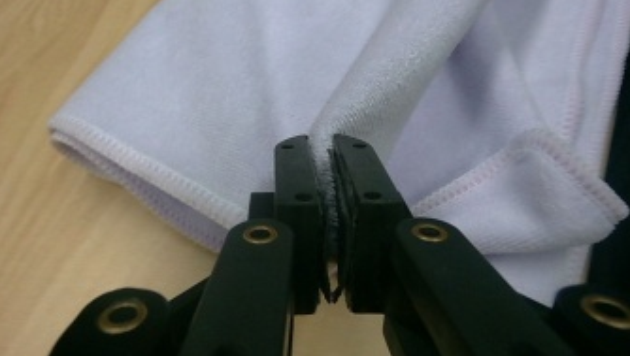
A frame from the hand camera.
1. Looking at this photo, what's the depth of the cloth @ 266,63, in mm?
167mm.
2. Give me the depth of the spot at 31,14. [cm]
21.8cm.
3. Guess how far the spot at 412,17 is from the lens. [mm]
144mm.
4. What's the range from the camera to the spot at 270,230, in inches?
3.1in.
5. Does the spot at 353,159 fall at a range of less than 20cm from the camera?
Yes.
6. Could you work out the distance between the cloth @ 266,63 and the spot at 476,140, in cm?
9.0cm.
